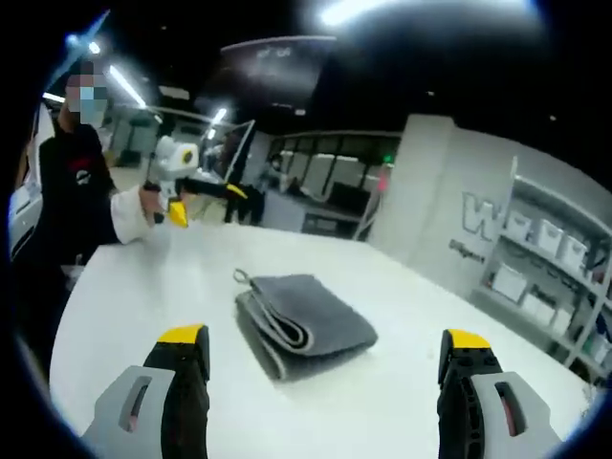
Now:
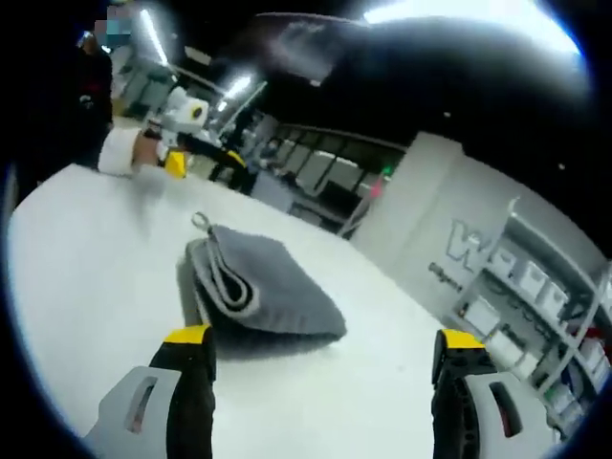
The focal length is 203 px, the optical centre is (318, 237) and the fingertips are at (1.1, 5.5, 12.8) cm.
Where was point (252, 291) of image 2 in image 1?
[306, 331]
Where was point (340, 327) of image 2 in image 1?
[373, 336]
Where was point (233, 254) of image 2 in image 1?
[278, 299]
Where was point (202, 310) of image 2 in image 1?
[271, 352]
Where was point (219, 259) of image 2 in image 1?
[270, 309]
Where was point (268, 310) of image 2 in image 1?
[320, 341]
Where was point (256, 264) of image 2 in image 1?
[298, 302]
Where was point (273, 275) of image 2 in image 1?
[315, 308]
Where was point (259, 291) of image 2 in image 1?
[311, 330]
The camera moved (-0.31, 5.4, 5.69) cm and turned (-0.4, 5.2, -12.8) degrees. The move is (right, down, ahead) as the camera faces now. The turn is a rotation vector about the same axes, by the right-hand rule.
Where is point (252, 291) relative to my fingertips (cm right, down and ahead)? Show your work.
In image 1: (306, 331)
Lens distortion: too large to triangulate
Depth by eye ≈ 14.6 cm
Right of the camera ≈ -5.0 cm
Down from the camera ≈ 4.1 cm
Offset = (right, down, depth) - fingertips = (-5.0, 4.1, 14.6) - (1.1, 5.5, 12.8) = (-6.1, -1.4, 1.8) cm
Would closing now pinch that exact spot? no
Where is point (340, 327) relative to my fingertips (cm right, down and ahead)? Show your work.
In image 1: (373, 336)
Lens distortion: too large to triangulate
Depth by eye ≈ 22.5 cm
Right of the camera ≈ 2.7 cm
Down from the camera ≈ 10.8 cm
Offset = (right, down, depth) - fingertips = (2.7, 10.8, 22.5) - (1.1, 5.5, 12.8) = (1.6, 5.3, 9.7) cm
Would closing now pinch that exact spot? no
